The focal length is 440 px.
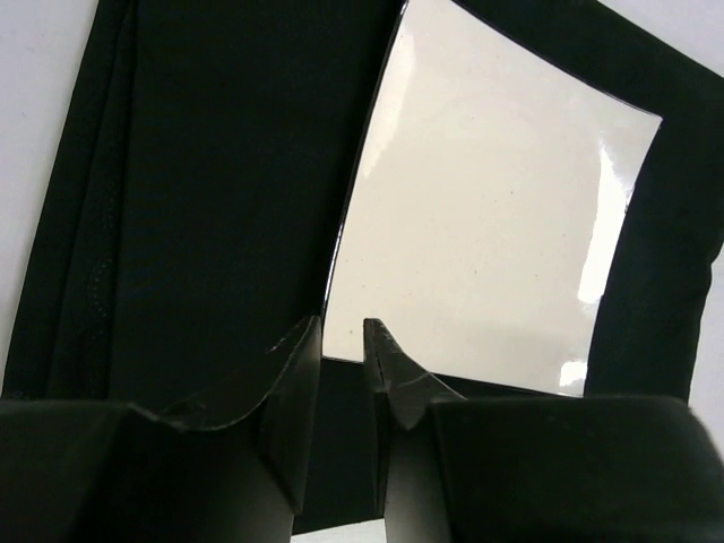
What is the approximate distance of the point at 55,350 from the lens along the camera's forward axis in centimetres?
20.6

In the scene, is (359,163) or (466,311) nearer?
(359,163)

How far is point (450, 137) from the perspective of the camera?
269 mm

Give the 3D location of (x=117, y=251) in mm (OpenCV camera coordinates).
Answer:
(-120, -13, 212)

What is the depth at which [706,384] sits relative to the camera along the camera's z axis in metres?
0.41

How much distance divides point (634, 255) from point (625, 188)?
0.180 feet

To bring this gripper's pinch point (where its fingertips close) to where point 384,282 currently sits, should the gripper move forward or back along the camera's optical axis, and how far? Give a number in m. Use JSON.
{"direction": "forward", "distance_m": 0.108}

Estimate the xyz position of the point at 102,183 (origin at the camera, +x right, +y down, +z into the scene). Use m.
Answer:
(-0.124, -0.044, 0.207)

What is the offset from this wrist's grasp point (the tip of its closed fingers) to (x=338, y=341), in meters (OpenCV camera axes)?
(-0.008, 0.018, 0.090)

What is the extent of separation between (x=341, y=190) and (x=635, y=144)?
22.8cm

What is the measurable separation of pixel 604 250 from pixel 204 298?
282mm

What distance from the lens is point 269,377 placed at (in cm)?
9.4

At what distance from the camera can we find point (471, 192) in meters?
0.28

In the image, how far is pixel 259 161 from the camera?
0.23 metres

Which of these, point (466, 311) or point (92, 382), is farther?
point (466, 311)

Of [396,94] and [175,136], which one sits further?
[396,94]

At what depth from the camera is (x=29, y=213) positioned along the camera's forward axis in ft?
0.66

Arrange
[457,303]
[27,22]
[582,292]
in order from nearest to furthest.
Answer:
[27,22]
[457,303]
[582,292]

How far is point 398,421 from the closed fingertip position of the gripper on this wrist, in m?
0.09

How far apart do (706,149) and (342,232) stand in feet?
1.05

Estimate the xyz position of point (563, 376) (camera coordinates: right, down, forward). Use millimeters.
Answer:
(141, 70, 312)

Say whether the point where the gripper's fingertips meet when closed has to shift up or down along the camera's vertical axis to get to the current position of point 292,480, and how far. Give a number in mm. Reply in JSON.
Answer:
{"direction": "down", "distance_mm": 31}

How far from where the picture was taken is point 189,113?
21.6 cm

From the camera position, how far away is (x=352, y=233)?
0.804 feet

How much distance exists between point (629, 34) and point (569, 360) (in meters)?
0.24

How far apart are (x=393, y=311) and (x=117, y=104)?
175 mm

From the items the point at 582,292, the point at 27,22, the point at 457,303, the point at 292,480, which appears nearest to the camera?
the point at 292,480
